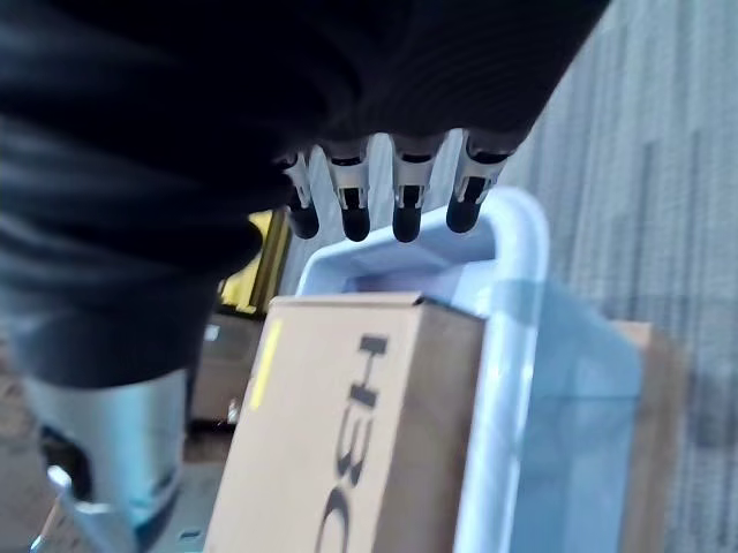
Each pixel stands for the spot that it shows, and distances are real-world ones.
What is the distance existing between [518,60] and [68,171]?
0.238ft

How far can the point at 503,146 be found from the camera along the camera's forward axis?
9.3cm

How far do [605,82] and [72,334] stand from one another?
1004 mm

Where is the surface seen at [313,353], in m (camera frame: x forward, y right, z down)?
(0.343, -0.036, 0.054)

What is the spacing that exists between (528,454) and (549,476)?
0.157ft

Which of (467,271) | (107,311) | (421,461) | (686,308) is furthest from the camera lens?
(686,308)

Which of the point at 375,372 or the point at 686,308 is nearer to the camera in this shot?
the point at 375,372

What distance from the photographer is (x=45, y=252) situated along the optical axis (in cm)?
5.4

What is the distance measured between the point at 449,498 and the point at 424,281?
0.238 meters

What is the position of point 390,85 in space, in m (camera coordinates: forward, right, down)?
(0.067, 0.007, -0.038)

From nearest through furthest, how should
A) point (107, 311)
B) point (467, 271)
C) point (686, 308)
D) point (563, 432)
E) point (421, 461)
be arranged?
point (107, 311)
point (421, 461)
point (563, 432)
point (467, 271)
point (686, 308)

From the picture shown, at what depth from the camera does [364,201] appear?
0.179m

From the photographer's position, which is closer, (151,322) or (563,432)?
(151,322)

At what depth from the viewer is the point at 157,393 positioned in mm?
75

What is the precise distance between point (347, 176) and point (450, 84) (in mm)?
92

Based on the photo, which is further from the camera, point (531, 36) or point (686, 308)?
point (686, 308)

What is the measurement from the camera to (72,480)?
0.094 metres

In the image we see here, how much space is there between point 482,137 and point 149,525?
147mm

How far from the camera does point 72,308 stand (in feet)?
0.195

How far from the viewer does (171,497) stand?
0.378 feet

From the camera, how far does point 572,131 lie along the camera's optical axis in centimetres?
79.2

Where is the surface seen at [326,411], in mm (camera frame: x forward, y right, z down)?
(299, -20, 95)

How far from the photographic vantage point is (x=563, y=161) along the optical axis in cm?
79.4
